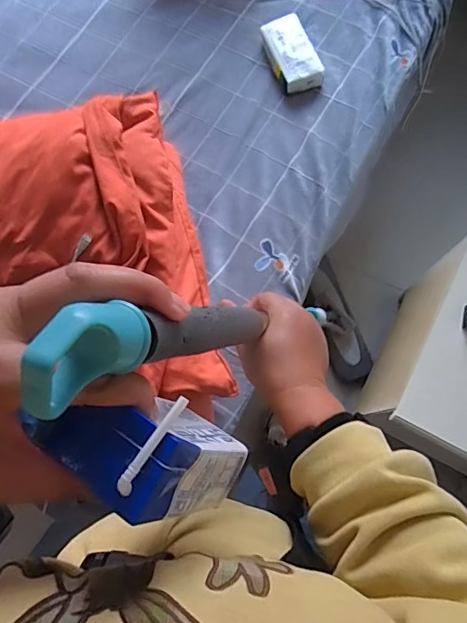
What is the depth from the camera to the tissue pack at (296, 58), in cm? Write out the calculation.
Edge pixels: (273, 20), (310, 90)
Actual span across the line of sight ≈ 18.3 cm
Apparent span = sqrt((310 - 273)^2 + (90 - 20)^2) = 79 px
Focal length ≈ 470 px
Distance from the camera = focal length * actual span / apparent span = 470 * 18.3 / 79 = 108.9 cm
